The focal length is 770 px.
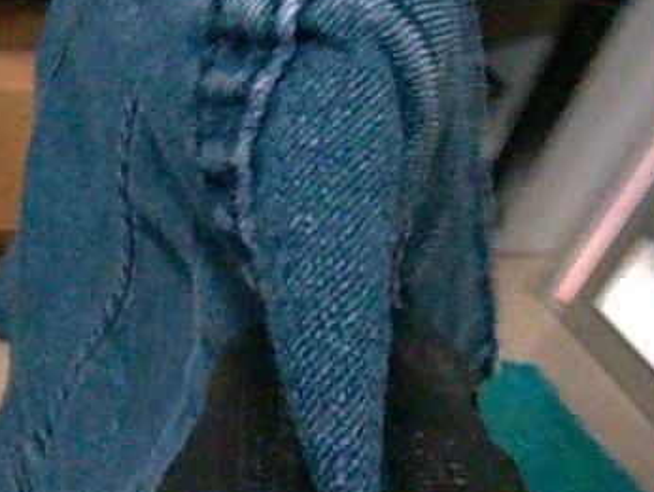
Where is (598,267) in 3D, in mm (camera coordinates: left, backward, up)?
(-479, -1406, -40)

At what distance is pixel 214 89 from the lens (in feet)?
0.245

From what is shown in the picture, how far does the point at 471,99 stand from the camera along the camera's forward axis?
0.087 meters

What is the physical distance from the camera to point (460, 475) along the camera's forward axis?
0.061 metres

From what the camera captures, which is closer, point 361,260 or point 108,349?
point 361,260

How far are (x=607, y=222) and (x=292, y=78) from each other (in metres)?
1.400

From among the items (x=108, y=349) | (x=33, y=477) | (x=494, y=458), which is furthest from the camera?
(x=33, y=477)

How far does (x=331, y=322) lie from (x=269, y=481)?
1.4 cm

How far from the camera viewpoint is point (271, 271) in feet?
0.219

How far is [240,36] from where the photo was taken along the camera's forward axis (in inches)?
2.88

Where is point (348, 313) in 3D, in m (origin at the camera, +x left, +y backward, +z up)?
(-0.002, -0.065, -0.006)

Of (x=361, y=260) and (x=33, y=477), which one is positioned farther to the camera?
(x=33, y=477)

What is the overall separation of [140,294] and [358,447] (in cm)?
9.2

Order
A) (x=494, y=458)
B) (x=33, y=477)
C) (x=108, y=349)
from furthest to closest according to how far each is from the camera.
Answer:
1. (x=33, y=477)
2. (x=108, y=349)
3. (x=494, y=458)

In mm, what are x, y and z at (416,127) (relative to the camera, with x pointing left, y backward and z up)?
(-8, -75, 11)

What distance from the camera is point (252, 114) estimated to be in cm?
7.1

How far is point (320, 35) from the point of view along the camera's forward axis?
0.234ft

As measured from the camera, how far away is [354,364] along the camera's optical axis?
6.4 centimetres

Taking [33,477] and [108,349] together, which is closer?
[108,349]

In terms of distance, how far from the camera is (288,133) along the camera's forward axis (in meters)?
0.069

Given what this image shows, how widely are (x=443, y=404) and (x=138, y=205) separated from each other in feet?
0.293

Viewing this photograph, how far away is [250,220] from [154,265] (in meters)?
0.074
